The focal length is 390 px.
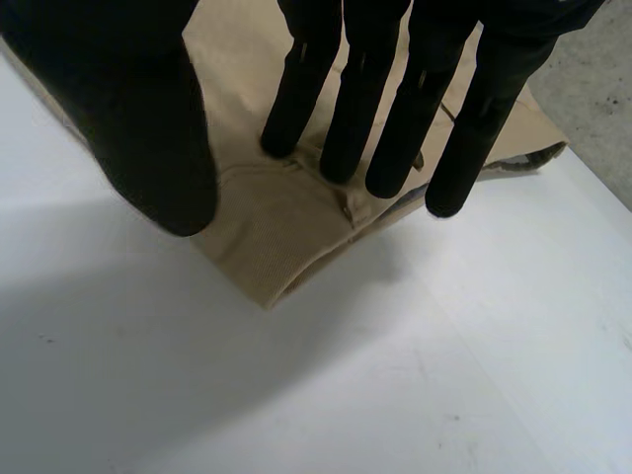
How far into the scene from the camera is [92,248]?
10.7 centimetres

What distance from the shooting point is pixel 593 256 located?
325 millimetres

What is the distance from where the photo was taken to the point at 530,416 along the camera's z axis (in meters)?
0.163

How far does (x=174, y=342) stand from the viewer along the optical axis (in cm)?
10.4

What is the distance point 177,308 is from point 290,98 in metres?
0.092

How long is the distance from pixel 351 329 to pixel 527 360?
0.104 m

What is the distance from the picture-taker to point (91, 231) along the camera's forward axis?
11.0cm

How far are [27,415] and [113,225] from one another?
0.053 meters

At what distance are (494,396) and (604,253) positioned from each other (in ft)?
0.891

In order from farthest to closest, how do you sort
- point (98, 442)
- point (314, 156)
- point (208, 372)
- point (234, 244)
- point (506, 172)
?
point (506, 172) > point (314, 156) > point (234, 244) > point (208, 372) > point (98, 442)

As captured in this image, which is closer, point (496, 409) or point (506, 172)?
point (496, 409)

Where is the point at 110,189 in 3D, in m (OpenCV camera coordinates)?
(-0.063, -0.014, 0.121)

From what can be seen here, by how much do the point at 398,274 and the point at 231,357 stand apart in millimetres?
89

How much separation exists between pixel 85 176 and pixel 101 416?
0.071 m

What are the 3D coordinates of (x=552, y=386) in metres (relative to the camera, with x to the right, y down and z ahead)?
(0.114, 0.073, 0.183)

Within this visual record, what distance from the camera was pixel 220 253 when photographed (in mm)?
128

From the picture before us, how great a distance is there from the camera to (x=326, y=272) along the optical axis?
5.86 inches

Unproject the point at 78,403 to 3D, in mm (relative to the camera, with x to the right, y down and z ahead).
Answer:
(-52, 37, 85)

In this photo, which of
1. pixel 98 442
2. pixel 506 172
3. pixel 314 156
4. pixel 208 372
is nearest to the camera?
pixel 98 442

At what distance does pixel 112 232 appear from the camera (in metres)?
0.113

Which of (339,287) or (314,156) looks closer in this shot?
(339,287)

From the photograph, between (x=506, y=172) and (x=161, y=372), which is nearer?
(x=161, y=372)

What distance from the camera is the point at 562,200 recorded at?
37.3 cm
